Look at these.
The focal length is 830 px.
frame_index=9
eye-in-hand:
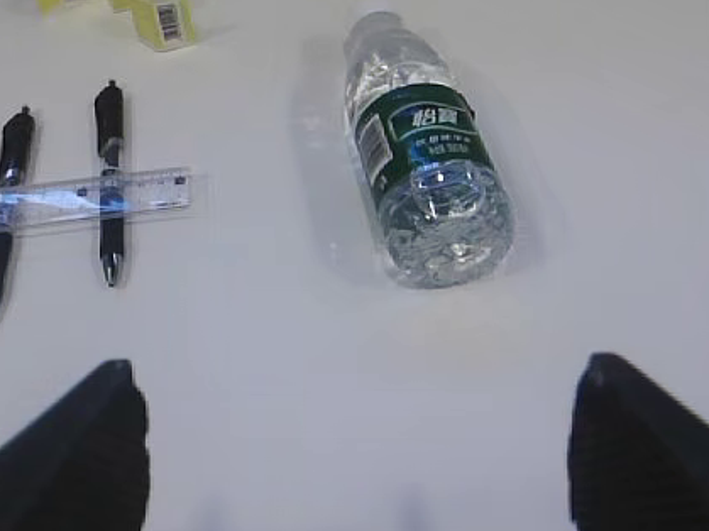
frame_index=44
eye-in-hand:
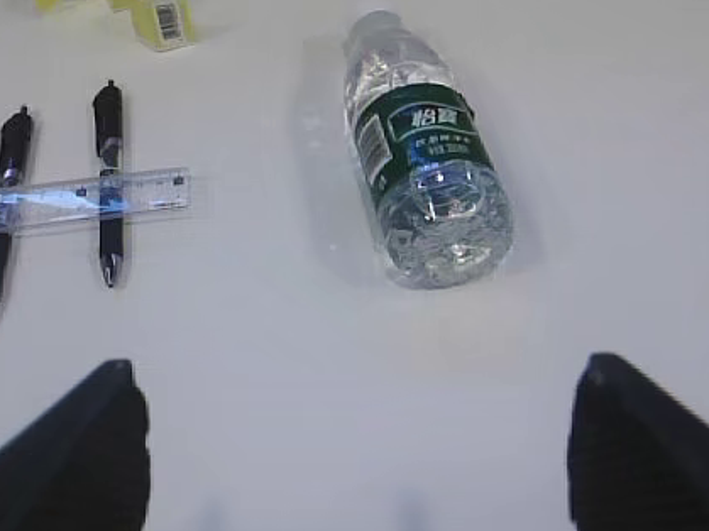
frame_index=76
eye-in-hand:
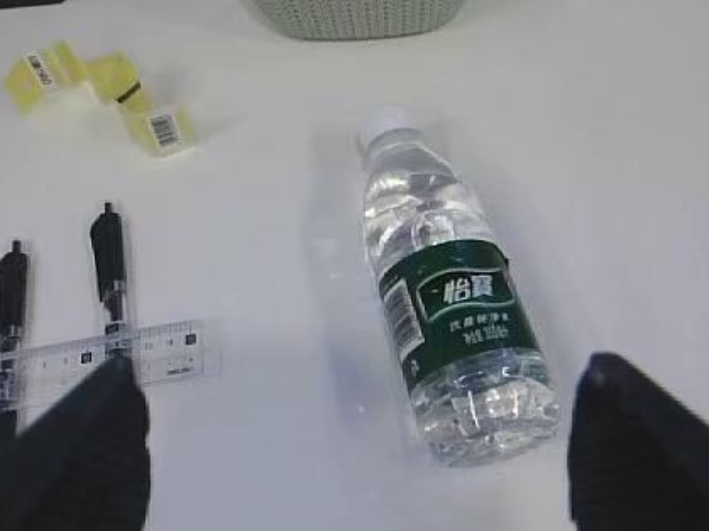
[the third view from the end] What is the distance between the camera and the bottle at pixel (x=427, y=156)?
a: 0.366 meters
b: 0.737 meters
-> a
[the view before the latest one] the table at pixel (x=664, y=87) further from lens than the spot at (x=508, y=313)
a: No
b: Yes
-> b
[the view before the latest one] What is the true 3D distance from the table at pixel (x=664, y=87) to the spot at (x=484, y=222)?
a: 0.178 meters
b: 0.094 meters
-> a
